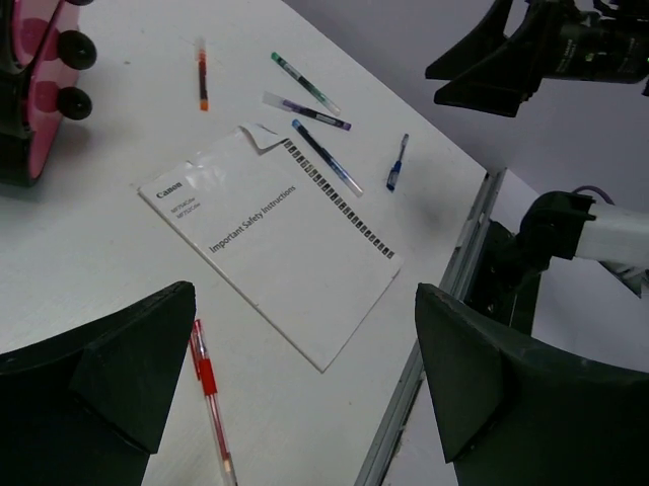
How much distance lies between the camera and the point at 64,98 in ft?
1.19

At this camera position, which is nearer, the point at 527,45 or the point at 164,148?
the point at 527,45

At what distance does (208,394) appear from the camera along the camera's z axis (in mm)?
327

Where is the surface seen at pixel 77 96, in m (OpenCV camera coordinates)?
(-0.225, -0.142, 0.371)

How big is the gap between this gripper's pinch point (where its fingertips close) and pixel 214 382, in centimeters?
22.4

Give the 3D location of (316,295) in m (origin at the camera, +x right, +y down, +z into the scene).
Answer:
(0.000, 0.052, 0.428)

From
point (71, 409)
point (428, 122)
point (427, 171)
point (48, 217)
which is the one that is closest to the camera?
point (71, 409)

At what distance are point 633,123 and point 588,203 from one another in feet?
0.99

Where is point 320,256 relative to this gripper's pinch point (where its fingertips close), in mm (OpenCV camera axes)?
(10, -6, 309)

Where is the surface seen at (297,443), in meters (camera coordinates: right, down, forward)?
(-0.017, 0.170, 0.341)

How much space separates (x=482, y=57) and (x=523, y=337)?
450 mm

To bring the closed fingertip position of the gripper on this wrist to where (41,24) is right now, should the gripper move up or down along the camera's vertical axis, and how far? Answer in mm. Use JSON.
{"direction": "up", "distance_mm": 172}

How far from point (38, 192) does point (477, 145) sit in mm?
729

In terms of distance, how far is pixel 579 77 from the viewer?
1.290 feet

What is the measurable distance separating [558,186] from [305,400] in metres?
0.67

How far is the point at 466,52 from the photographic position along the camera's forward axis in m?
0.45

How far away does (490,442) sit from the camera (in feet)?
0.27

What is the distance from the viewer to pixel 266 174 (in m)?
0.49

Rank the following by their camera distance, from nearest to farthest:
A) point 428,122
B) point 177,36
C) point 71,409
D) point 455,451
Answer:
1. point 71,409
2. point 455,451
3. point 177,36
4. point 428,122

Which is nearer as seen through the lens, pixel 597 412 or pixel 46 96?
pixel 597 412

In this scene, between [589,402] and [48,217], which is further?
[48,217]

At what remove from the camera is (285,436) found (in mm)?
340

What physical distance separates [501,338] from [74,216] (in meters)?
0.38

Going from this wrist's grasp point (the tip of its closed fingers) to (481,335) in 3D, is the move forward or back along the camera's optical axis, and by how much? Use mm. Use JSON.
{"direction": "back", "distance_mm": 58}

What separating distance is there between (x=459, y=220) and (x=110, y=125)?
0.50m

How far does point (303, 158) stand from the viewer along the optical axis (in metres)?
0.53

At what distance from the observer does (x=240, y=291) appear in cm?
39.2
